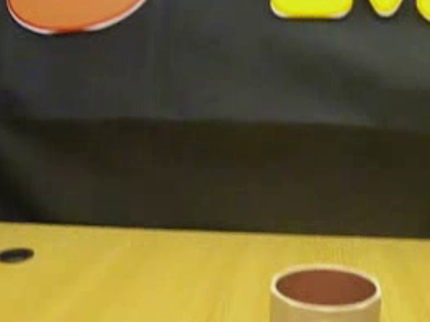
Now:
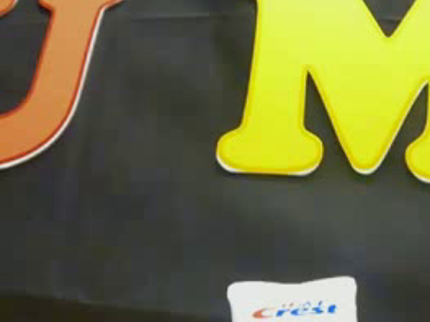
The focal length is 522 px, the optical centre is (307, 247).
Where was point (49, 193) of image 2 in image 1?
[138, 43]
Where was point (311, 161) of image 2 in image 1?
[343, 7]
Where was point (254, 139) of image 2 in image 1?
out of view
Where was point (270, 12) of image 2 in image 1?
out of view
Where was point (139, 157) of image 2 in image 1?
[211, 12]
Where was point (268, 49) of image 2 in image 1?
out of view
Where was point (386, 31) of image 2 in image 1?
out of view
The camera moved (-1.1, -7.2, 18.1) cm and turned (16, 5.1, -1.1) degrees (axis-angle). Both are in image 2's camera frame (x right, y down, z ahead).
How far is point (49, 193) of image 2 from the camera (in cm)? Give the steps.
Match in image 1: (138, 43)
Lens distortion: too large to triangulate
Estimated depth ≈ 51.5 cm
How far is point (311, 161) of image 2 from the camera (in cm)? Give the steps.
Match in image 1: (343, 7)
Lens distortion: too large to triangulate
Estimated depth ≈ 52.9 cm
